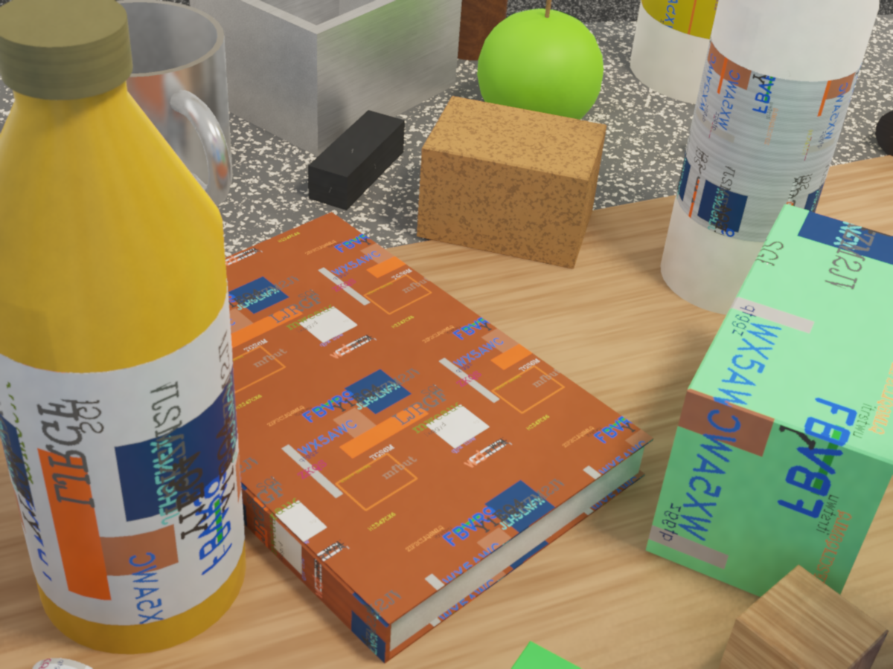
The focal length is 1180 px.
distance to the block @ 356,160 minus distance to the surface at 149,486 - 9.7 inches.
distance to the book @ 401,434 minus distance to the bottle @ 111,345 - 5.2 inches.
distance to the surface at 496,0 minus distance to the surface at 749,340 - 11.7 inches.
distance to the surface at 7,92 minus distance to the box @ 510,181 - 4.6 inches.
